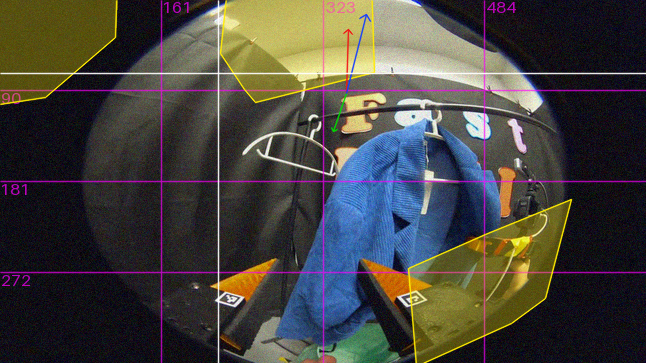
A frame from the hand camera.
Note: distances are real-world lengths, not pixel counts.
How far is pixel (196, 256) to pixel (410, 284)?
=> about 76.3 cm
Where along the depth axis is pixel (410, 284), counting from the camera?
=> about 8.0 cm
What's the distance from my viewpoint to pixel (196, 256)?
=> about 45.9 cm
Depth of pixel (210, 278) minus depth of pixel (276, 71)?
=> about -29.4 cm
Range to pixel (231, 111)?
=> about 58.7 cm
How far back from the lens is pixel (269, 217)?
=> about 89.2 cm
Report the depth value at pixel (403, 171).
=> about 20.6 cm
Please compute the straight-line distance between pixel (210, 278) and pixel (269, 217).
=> about 53.7 cm
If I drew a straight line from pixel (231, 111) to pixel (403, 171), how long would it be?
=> about 75.0 cm
